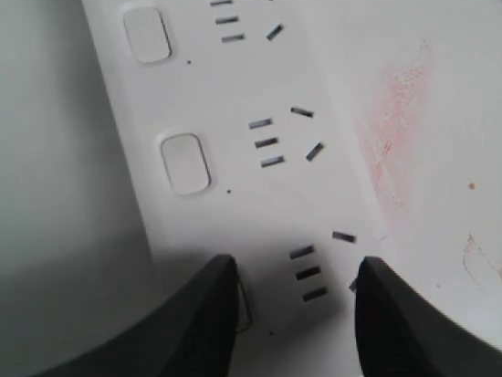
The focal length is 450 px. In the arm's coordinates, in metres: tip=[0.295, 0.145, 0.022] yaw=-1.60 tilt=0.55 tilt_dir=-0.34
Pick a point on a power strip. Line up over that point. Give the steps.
Power strip: pixel (244, 169)
Where the gripper would land: (289, 308)
Gap right in the picture ≈ -0.014 m
Gap up in the picture ≈ 0.041 m
Picture right, in the arm's axes = (cos(yaw), sin(yaw)) = (cos(-1.60), sin(-1.60)) = (-0.029, -1.000)
Picture up, in the arm's axes = (-sin(yaw), cos(yaw)) = (1.000, -0.029)
Move = gap right × picture right + gap up × picture up = -0.014 × (-0.029, -1.000) + 0.041 × (1.000, -0.029) = (0.041, 0.013) m
New position = tip + move = (0.295, 0.145) + (0.041, 0.013) = (0.336, 0.158) m
Distance to move = √(0.041² + 0.013²) = 0.043 m
Lined up to begin with (within 0.02 m)? 0.043 ≥ 0.02, so no
